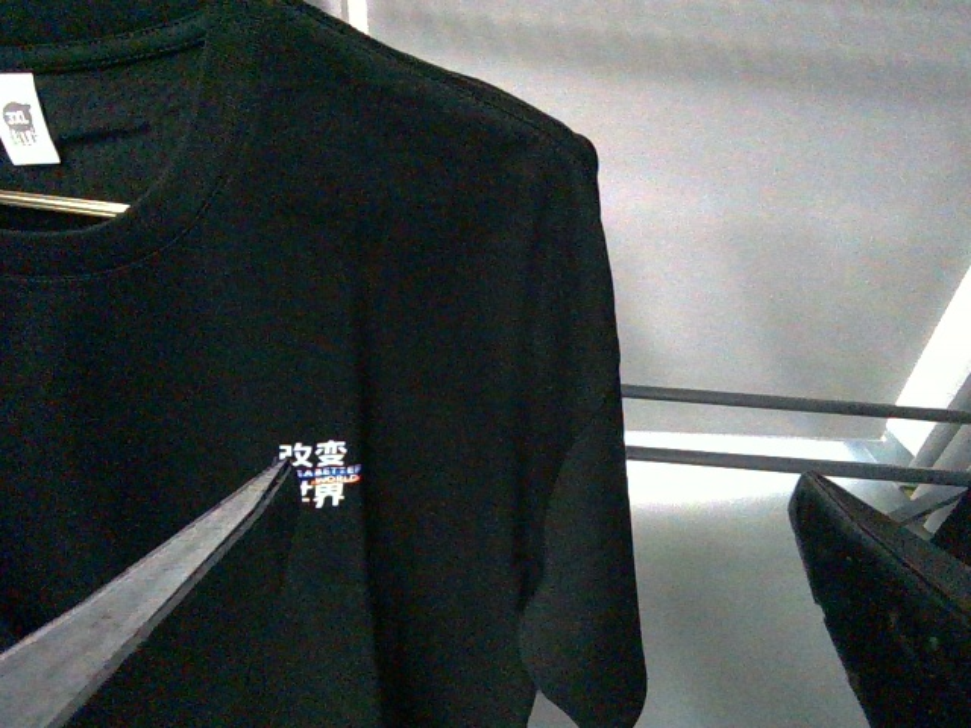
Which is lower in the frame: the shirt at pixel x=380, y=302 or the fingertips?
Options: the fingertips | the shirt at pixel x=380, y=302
the fingertips

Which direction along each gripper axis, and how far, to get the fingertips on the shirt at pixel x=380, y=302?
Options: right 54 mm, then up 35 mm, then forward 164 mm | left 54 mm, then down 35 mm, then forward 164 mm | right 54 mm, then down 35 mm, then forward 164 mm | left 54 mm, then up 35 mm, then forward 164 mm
left 54 mm, then down 35 mm, then forward 164 mm

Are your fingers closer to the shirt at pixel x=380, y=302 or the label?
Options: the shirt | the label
the shirt

